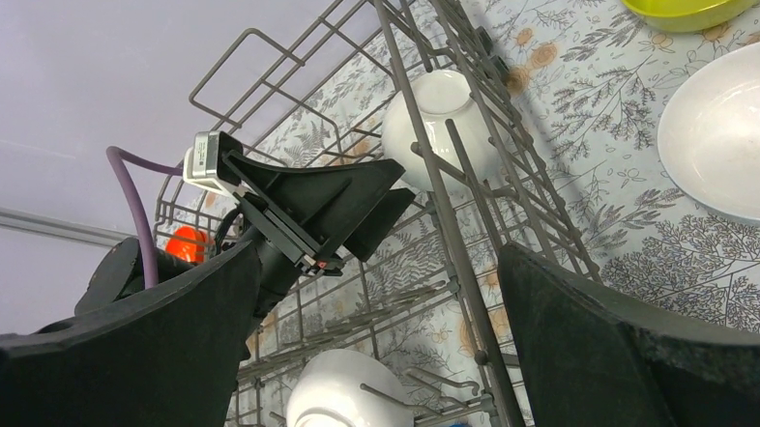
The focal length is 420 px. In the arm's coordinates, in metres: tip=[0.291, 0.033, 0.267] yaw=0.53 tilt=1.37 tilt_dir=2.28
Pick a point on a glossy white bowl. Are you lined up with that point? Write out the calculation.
Glossy white bowl: at (721, 127)
Where the gripper would land if lowered straight down: (600, 325)
Gap right in the image ≈ 0.114 m
Gap up in the image ≈ 0.124 m
Image right, in the arm's axes = (cos(yaw), sin(yaw)) = (cos(0.53), sin(0.53)) = (0.863, 0.506)
Image up, in the arm's axes = (-sin(yaw), cos(yaw)) = (-0.506, 0.863)
Move = gap right * image right + gap up * image up = 0.114 * (0.863, 0.506) + 0.124 * (-0.506, 0.863) = (0.036, 0.165) m
New position = tip + move = (0.291, 0.033) + (0.036, 0.165) = (0.327, 0.198) m
Length of the move = sqrt(0.036^2 + 0.165^2) = 0.169 m
Lined up (within 0.02 m)? 0.169 >= 0.02, so no
